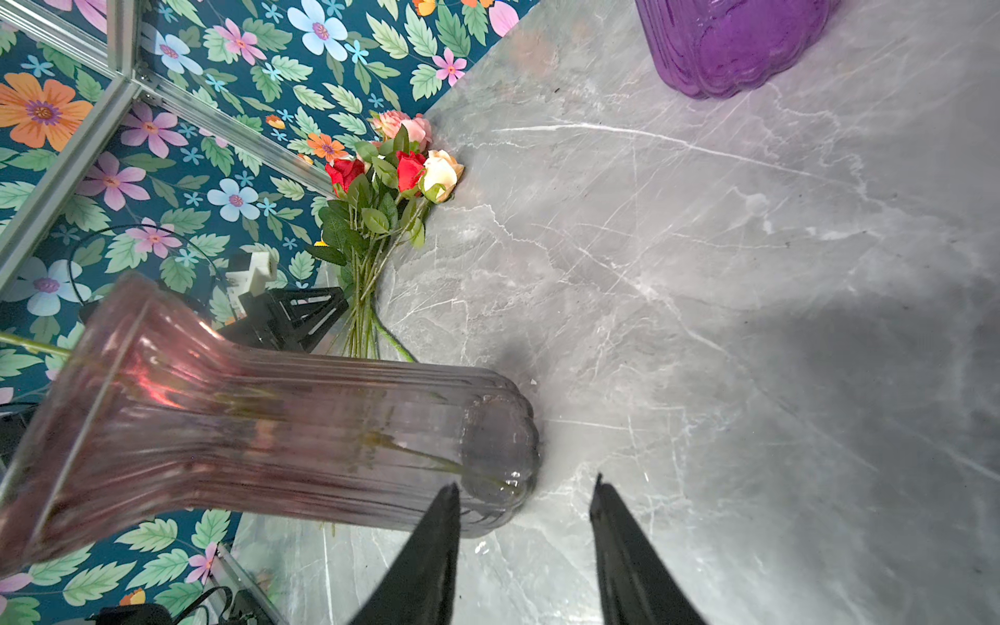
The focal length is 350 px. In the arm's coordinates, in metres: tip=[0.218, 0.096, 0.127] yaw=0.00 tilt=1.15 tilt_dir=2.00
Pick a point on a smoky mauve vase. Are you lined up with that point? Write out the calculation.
Smoky mauve vase: pixel (175, 420)
Spot straight below the gripper: (683, 511)
Offset right in the picture ≈ -0.097 m
Offset up in the picture ≈ 0.023 m
Picture right, in the arm's axes = (cos(yaw), sin(yaw)) = (cos(0.00), sin(0.00)) = (1.000, 0.000)
Picture up, in the arm's axes = (-sin(yaw), cos(yaw)) = (0.000, 1.000)
Move = offset right × picture right + offset up × picture up = -0.097 × (1.000, 0.000) + 0.023 × (0.000, 1.000) = (-0.097, 0.023) m
Goal = tip + move = (0.218, 0.096) + (-0.097, 0.023) = (0.121, 0.119) m
Length of the move = √((-0.097)² + 0.023²) = 0.100 m
Lined up (within 0.02 m)? 0.100 ≥ 0.02, so no
